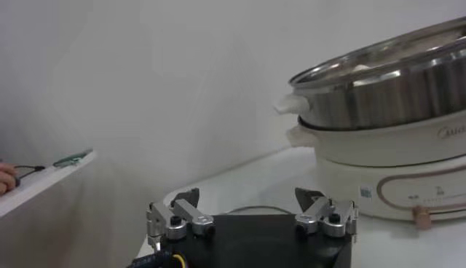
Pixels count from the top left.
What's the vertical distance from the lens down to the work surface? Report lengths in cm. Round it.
27 cm
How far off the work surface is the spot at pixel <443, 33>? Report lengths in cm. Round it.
20 cm
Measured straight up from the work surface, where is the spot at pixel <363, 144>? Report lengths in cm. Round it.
12 cm
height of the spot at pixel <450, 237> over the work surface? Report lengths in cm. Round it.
0 cm
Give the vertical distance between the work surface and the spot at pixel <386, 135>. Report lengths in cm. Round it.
14 cm
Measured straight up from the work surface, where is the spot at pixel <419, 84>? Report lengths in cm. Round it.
19 cm
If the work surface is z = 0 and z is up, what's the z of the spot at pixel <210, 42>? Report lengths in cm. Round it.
36 cm
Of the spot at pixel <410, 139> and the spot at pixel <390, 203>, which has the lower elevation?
the spot at pixel <390, 203>
